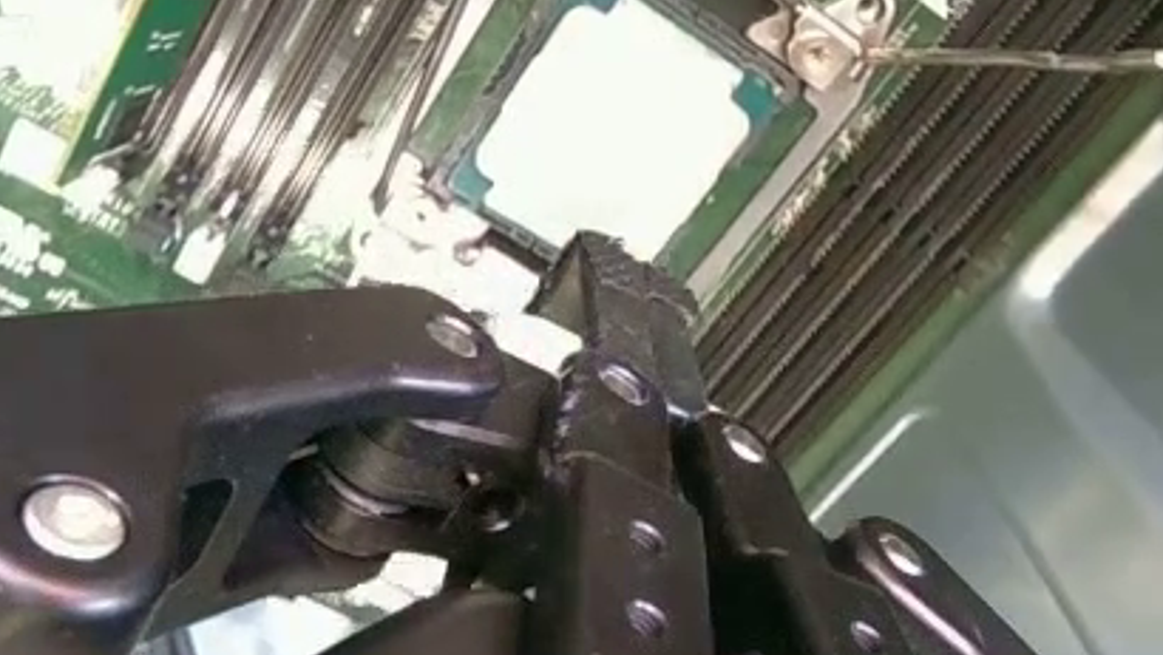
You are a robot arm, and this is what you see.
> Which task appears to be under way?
Installing or removing a processor
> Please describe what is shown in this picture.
A dark mechanical gripper with visible screws is positioned over a green circuit board, close to a processor with a bright metal lid, with rows of long dark slots on either side.
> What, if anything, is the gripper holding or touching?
It appears to be at the processor's edge; contact is unclear.
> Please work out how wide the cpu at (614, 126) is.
43 mm
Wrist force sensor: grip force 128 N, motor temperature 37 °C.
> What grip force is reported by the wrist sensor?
The reported grip force is 128 N.
